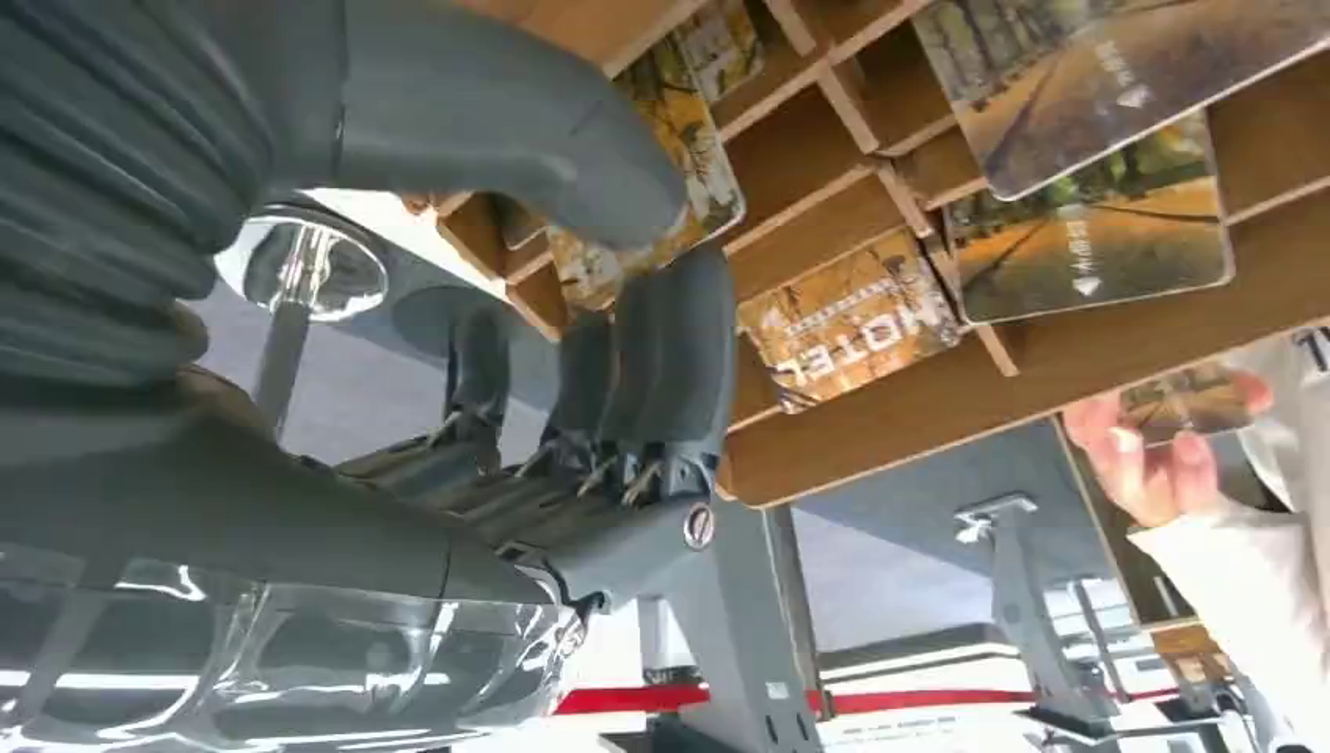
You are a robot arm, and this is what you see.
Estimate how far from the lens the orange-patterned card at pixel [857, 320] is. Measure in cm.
19.7 centimetres
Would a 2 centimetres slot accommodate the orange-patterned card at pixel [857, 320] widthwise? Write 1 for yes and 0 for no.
0
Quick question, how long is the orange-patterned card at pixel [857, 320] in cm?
5.4 centimetres
